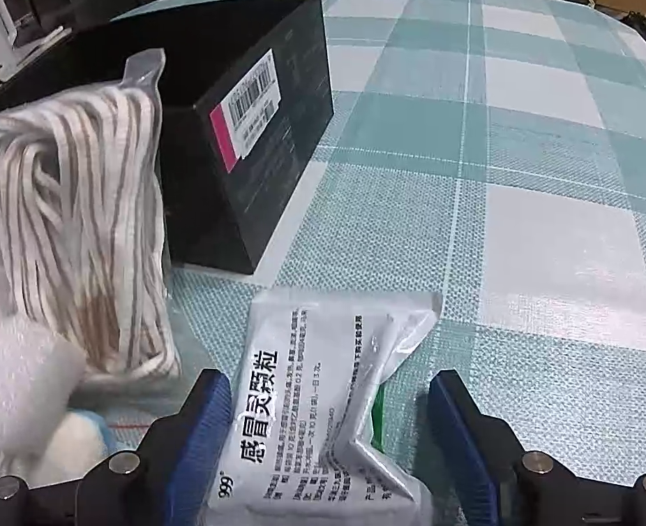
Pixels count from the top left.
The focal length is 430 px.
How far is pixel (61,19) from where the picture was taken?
Roughly 2067 millimeters
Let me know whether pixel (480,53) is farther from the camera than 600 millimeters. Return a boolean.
False
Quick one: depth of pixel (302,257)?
Roughly 168 millimeters
